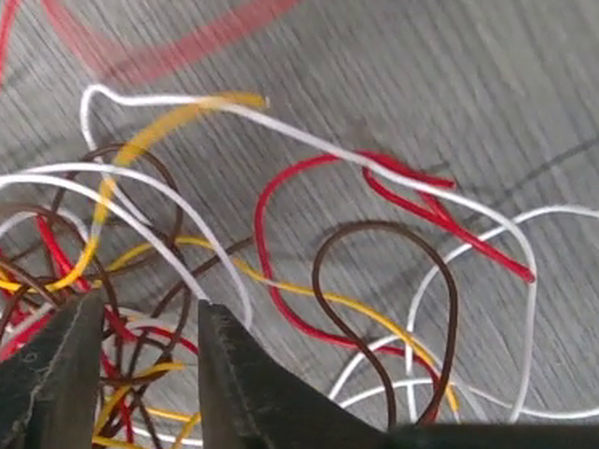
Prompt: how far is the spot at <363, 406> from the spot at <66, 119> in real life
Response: around 123 mm

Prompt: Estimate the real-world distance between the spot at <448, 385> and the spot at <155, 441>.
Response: around 90 mm

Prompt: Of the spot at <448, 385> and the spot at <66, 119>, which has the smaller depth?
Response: the spot at <66, 119>

